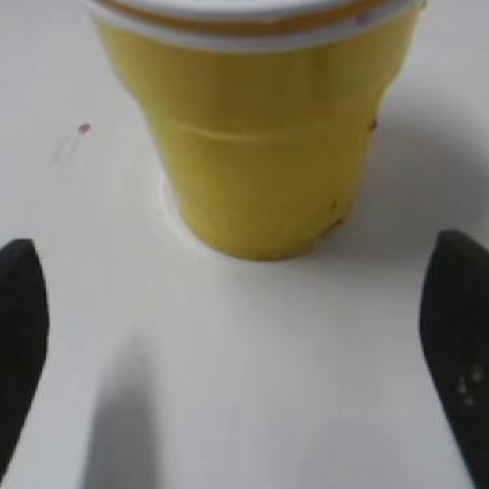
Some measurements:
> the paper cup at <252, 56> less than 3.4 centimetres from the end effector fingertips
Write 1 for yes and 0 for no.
0
